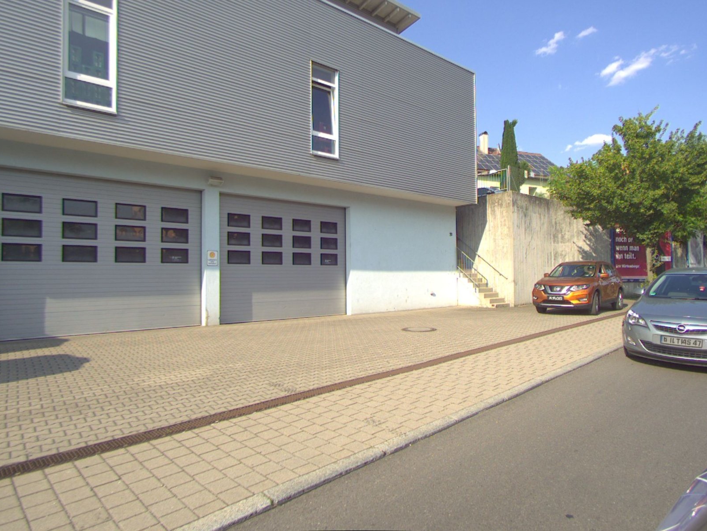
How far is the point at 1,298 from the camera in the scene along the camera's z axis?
9176 millimetres

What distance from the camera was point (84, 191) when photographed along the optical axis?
10.1 meters

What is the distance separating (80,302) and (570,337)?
10641 millimetres

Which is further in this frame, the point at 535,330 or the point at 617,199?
the point at 617,199

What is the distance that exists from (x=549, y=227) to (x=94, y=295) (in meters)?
17.0

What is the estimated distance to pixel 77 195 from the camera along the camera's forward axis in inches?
394

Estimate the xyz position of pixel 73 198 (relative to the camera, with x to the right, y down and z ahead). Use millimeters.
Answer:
(-6319, -1442, 9952)

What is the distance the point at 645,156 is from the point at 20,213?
1780 cm

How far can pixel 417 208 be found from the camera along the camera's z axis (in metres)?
16.6

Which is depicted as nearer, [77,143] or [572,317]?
[77,143]

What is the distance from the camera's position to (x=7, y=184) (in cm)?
924

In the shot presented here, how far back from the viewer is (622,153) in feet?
49.3

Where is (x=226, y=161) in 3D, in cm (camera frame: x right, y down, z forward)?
(-312, -247, 1082)

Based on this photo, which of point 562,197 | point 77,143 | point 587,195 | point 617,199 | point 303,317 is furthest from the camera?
point 562,197

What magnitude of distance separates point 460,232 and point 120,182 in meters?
13.4

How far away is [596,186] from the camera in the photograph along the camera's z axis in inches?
610

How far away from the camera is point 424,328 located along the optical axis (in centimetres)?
1008

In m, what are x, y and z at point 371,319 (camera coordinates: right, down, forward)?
(0.51, 1.48, 12.64)

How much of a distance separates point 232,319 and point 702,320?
1031cm

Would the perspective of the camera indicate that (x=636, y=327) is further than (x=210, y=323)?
No

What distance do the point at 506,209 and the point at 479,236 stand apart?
5.25 feet

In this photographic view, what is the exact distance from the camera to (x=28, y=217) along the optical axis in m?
9.46

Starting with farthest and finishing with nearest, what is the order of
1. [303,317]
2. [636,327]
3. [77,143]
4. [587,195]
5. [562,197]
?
1. [562,197]
2. [587,195]
3. [303,317]
4. [77,143]
5. [636,327]
